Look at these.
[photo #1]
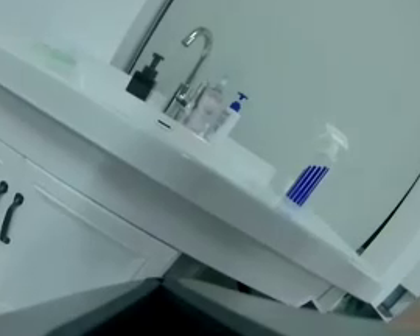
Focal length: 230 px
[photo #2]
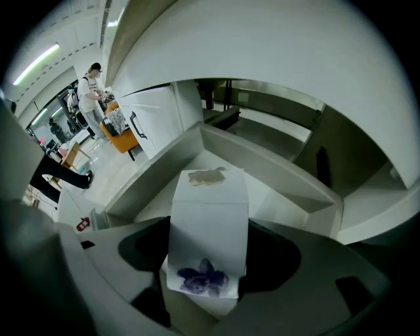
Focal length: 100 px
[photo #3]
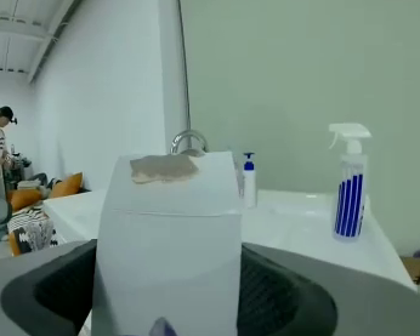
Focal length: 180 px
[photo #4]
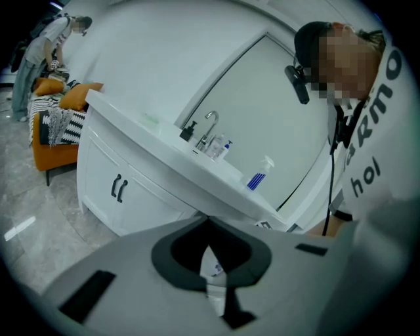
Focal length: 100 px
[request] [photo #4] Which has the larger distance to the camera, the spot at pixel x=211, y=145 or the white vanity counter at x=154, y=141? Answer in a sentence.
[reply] Of the spot at pixel x=211, y=145 and the white vanity counter at x=154, y=141, the more distant from the viewpoint is the spot at pixel x=211, y=145.
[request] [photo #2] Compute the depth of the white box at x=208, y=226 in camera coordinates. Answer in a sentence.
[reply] The distance between the lens and the white box at x=208, y=226 is 67 mm.
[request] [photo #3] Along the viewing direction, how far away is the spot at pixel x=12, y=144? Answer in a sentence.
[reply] The spot at pixel x=12, y=144 is at a depth of 2322 mm.
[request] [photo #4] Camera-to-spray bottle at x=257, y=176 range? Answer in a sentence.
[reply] Measured from the camera, the spray bottle at x=257, y=176 is 600 mm away.
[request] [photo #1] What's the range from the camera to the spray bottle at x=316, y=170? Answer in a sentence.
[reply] The camera sees the spray bottle at x=316, y=170 at a depth of 651 mm.
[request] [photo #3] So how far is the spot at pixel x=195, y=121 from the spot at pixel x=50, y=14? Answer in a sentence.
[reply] Between the spot at pixel x=195, y=121 and the spot at pixel x=50, y=14, the distance is 2615 mm.
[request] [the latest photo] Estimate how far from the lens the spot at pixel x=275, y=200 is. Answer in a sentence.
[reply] The spot at pixel x=275, y=200 has a depth from the camera of 1085 mm.
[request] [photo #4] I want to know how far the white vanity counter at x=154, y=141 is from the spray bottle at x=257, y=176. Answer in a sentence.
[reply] A string stretched from the white vanity counter at x=154, y=141 to the spray bottle at x=257, y=176 would measure 600 mm.
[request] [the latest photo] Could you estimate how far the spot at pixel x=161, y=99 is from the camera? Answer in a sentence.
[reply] The spot at pixel x=161, y=99 has a depth from the camera of 653 mm.
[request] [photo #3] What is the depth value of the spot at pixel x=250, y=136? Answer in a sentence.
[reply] From the lens, the spot at pixel x=250, y=136 is about 836 mm away.
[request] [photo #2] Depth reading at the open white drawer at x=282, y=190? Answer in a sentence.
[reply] Relative to the camera, the open white drawer at x=282, y=190 sits at a depth of 117 mm.
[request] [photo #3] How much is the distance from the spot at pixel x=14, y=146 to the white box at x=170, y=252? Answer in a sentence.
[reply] The spot at pixel x=14, y=146 and the white box at x=170, y=252 are 4521 mm apart.
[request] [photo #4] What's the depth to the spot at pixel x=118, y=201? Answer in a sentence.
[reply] The spot at pixel x=118, y=201 is at a depth of 319 mm.
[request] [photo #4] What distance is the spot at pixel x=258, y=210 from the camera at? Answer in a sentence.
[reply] The camera sees the spot at pixel x=258, y=210 at a depth of 292 mm.
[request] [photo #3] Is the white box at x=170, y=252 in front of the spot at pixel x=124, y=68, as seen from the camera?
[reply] yes
